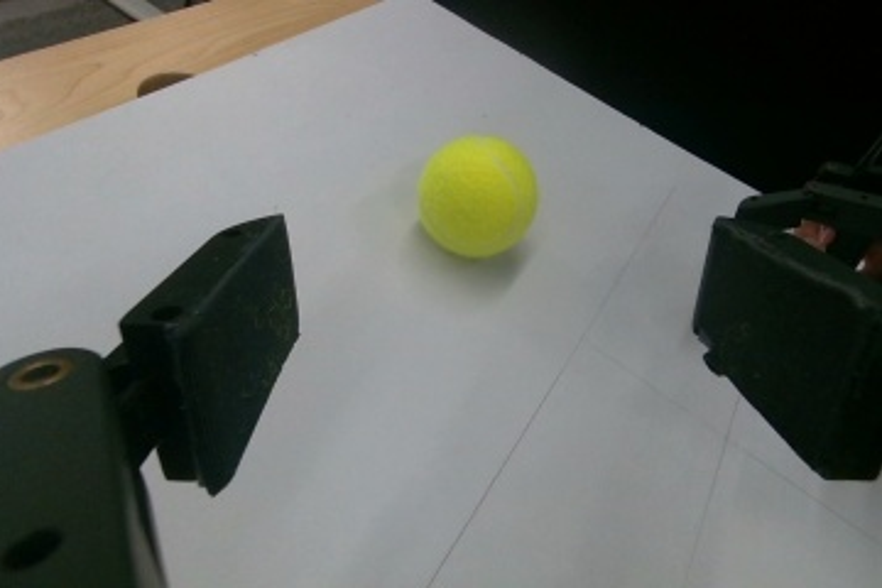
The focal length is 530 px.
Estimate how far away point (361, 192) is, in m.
0.326
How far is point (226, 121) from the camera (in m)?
0.334
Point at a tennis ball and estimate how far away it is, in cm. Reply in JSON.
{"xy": [478, 189], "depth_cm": 26.7}
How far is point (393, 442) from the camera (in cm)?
23.6
